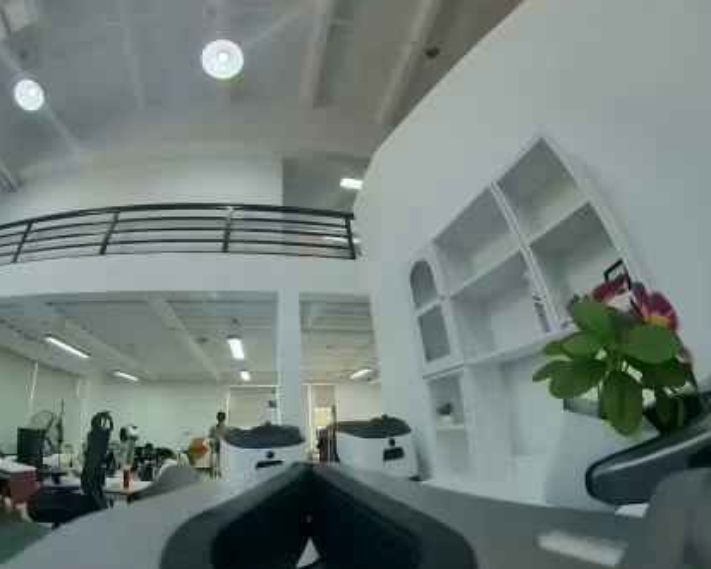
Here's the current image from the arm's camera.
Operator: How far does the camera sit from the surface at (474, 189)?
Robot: 1.4 m
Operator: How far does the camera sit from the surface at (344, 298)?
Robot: 2.8 m
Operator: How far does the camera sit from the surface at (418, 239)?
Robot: 2.0 m
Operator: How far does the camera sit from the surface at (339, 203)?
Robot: 4.2 m
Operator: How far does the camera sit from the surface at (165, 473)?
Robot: 1.2 m
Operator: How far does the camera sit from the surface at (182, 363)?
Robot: 4.2 m
